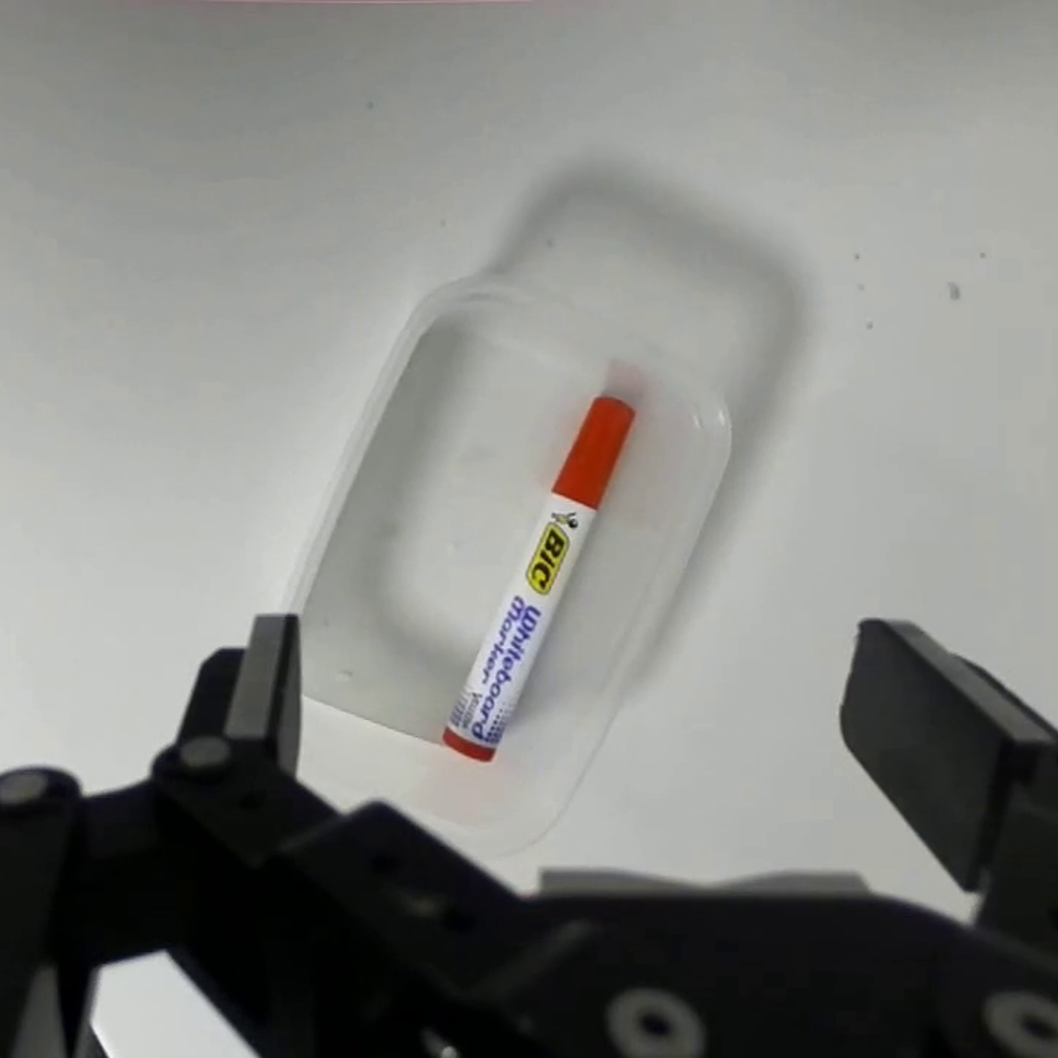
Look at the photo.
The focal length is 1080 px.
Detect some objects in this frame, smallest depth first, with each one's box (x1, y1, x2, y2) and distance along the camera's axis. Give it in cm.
red whiteboard marker: [442, 395, 635, 761]; 35.9 cm
clear plastic container: [294, 279, 730, 855]; 36.3 cm

